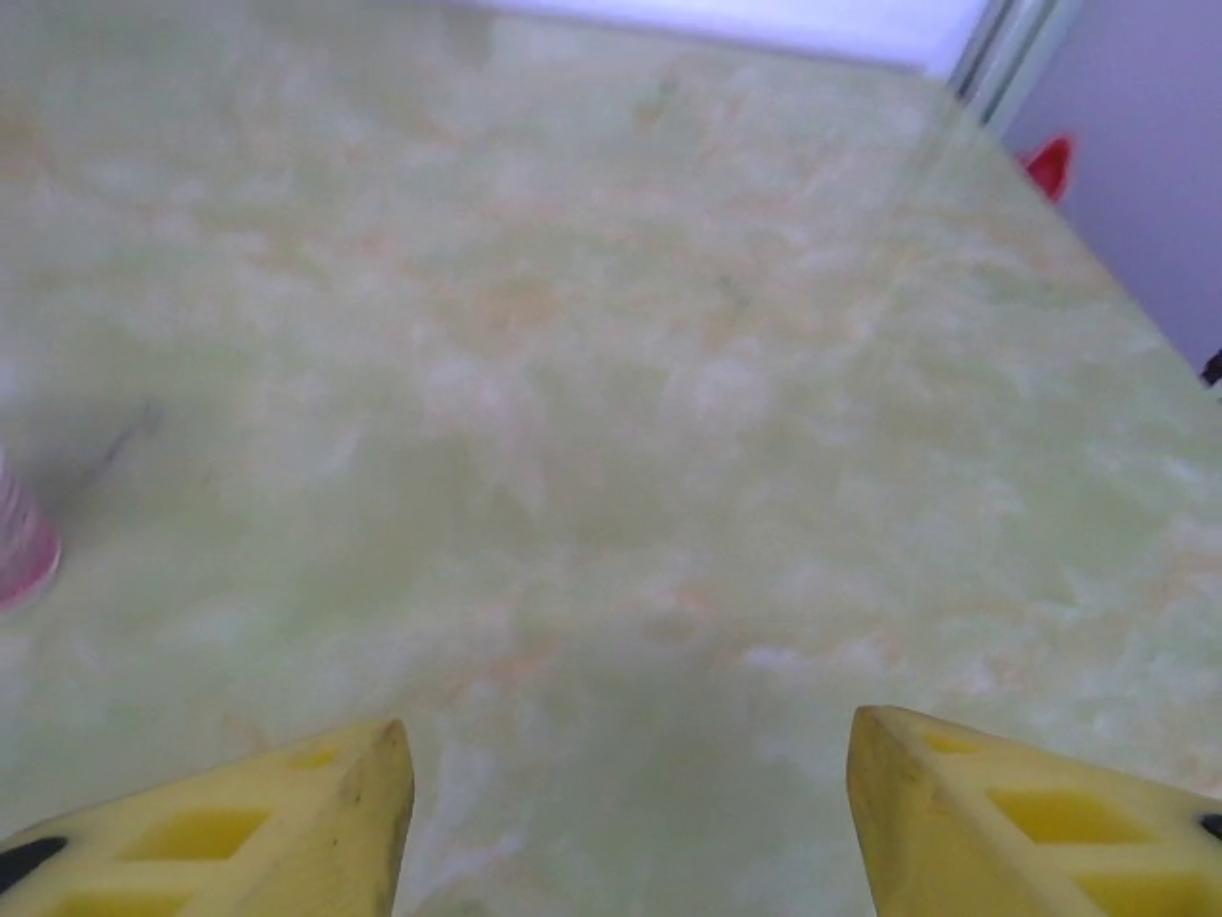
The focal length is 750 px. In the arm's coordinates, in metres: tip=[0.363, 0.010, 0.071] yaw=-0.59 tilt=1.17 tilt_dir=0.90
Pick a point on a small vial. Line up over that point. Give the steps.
Small vial: pixel (20, 543)
Spot straight below the gripper: (569, 872)
Offset right in the image ~ -0.112 m
Offset up in the image ~ 0.050 m
Image right, in the arm's axes = (cos(yaw), sin(yaw)) = (cos(-0.59), sin(-0.59)) = (0.831, -0.556)
Image up, in the arm's axes = (-sin(yaw), cos(yaw)) = (0.556, 0.831)
Move = offset right * image right + offset up * image up = -0.112 * (0.831, -0.556) + 0.050 * (0.556, 0.831) = (-0.065, 0.104) m
Target = tip + move = (0.363, 0.010) + (-0.065, 0.104) = (0.298, 0.114) m
Length of the move = sqrt((-0.065)**2 + 0.104**2) = 0.123 m
Lined up before moving (within 0.02 m)? 0.123 >= 0.02, so no
